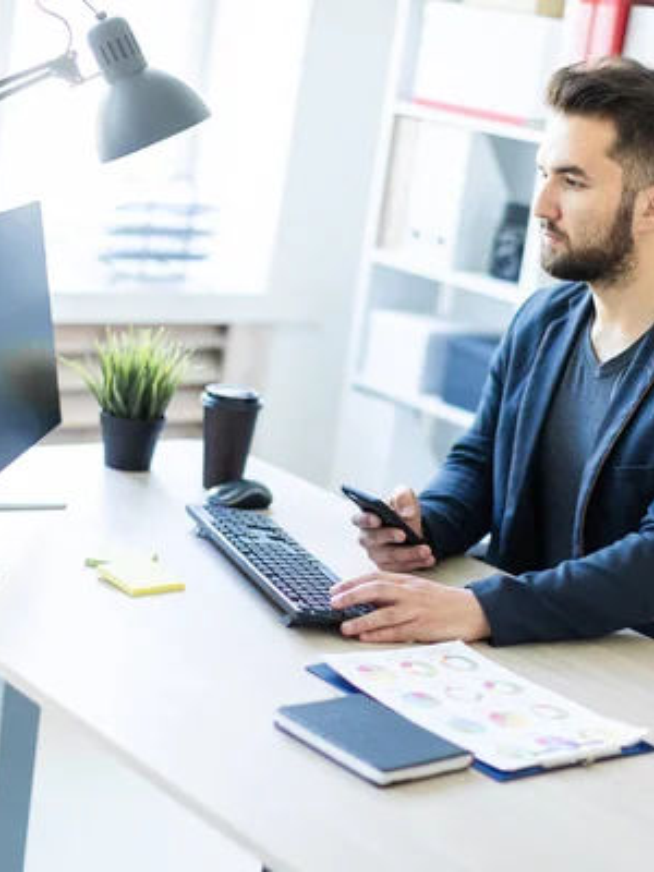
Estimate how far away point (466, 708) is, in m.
1.750
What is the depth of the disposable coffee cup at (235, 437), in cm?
242.4
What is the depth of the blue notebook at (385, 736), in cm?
160.9
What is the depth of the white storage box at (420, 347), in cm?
384.8
